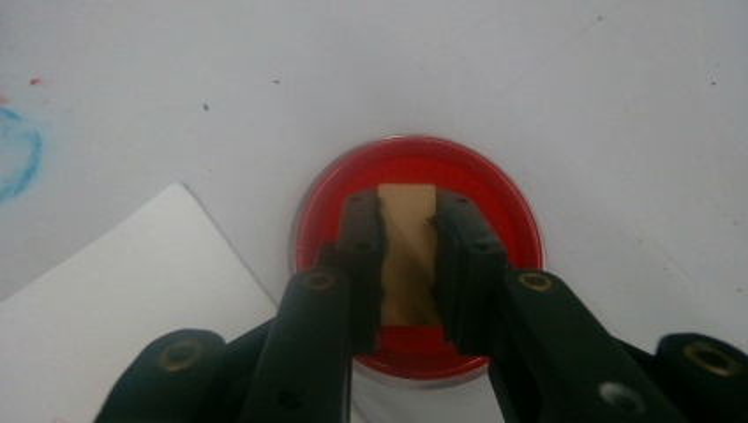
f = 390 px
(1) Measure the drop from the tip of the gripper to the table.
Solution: 2.1 centimetres
